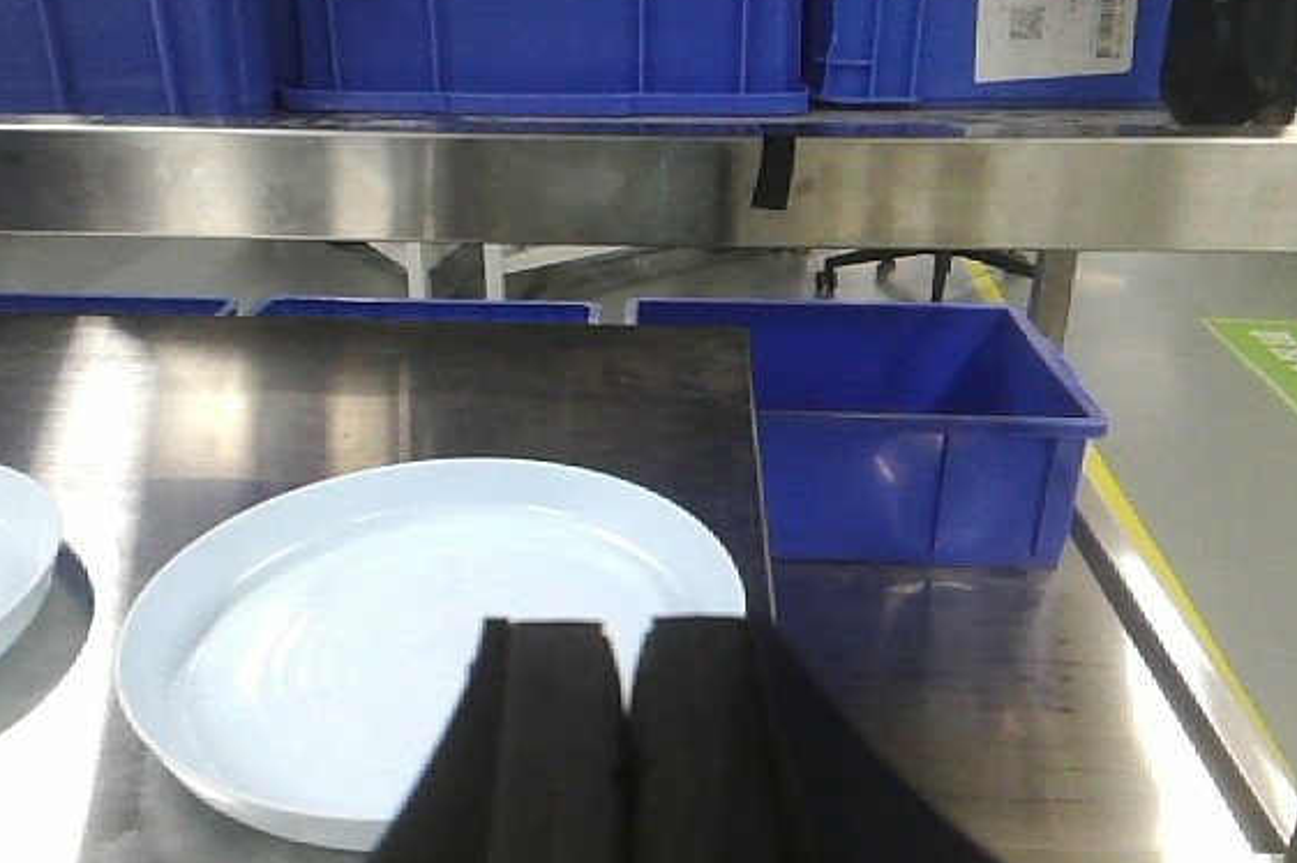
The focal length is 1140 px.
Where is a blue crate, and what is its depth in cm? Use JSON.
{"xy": [926, 428], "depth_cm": 109.1}
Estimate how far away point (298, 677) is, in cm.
34.4
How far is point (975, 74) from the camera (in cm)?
74.5
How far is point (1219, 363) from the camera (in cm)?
233.6
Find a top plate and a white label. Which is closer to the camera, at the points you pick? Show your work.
Top plate: pixel (294, 656), depth ≈ 35.3 cm
White label: pixel (1060, 17), depth ≈ 73.1 cm
Comparison: 35.3 < 73.1
Closer: top plate
